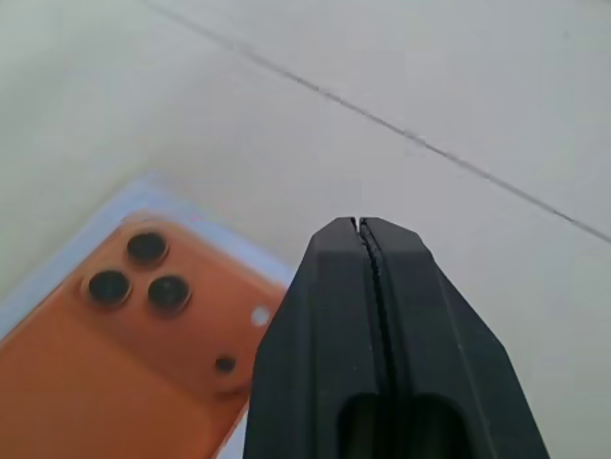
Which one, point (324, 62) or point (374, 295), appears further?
point (324, 62)

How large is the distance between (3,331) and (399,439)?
14.2 cm

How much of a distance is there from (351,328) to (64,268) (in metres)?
0.136

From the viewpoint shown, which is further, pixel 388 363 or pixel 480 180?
pixel 480 180

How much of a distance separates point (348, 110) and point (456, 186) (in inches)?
2.22

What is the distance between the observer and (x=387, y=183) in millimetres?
211

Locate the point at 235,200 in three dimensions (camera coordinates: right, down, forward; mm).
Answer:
(-26, -11, 195)

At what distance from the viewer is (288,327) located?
0.224ft

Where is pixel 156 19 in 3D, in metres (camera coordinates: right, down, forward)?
(-0.071, -0.100, 0.246)

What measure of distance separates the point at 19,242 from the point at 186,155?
6.5cm

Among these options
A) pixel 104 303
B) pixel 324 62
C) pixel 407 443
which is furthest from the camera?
pixel 324 62

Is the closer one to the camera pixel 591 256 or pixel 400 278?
pixel 400 278

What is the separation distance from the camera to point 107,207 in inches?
7.38

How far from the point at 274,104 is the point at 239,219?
61mm

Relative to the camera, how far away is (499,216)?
208 millimetres

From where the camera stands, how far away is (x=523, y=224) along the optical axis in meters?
0.207

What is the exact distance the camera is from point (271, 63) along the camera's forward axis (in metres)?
0.237

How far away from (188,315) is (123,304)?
0.069ft

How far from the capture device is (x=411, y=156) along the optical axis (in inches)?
8.56

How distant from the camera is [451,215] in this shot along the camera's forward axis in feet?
0.676

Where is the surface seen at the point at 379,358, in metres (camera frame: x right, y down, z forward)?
(0.009, 0.016, 0.065)

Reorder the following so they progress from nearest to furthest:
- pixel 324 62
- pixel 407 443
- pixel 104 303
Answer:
pixel 407 443 → pixel 104 303 → pixel 324 62

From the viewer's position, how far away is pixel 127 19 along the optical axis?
0.802 feet
